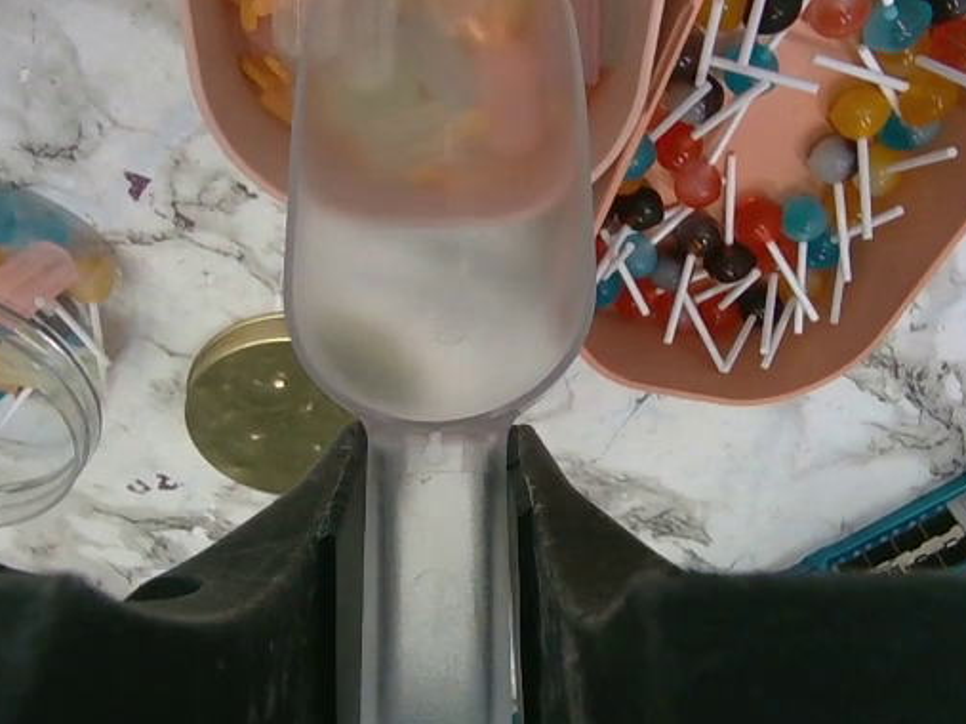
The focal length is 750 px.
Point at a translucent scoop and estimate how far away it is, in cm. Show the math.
Pixel: (442, 214)
Opposite edges: (298, 349), (578, 349)
Span in the image = 578 - 298 = 280 px
Physical span ≈ 5.0 cm
Depth = focal length * physical span / span in the image = 750 * 5.0 / 280 = 13.4 cm
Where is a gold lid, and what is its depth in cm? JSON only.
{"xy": [260, 420], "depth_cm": 27.1}
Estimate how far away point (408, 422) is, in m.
0.126
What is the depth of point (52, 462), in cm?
29.2
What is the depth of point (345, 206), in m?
0.127
